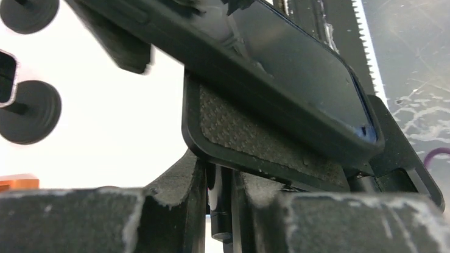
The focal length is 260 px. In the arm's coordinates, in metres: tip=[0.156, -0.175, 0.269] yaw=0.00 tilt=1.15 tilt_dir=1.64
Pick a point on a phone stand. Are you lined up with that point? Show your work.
Phone stand: at (26, 120)
Going straight down, the gripper lands at: (246, 164)
Error right in the picture ≈ -0.362 m
Error up in the picture ≈ 0.073 m
Picture right, in the arm's axes = (cos(yaw), sin(yaw)) = (cos(0.00), sin(0.00)) = (1.000, 0.000)
Picture up, in the arm's axes = (-sin(yaw), cos(yaw)) = (0.000, 1.000)
Move = error right × picture right + error up × picture up = -0.362 × (1.000, 0.000) + 0.073 × (0.000, 1.000) = (-0.362, 0.073) m
Target = tip + move = (0.156, -0.175) + (-0.362, 0.073) = (-0.206, -0.102) m
Length of the move = √((-0.362)² + 0.073²) = 0.369 m
Lined up (within 0.02 m)? 0.369 ≥ 0.02, so no
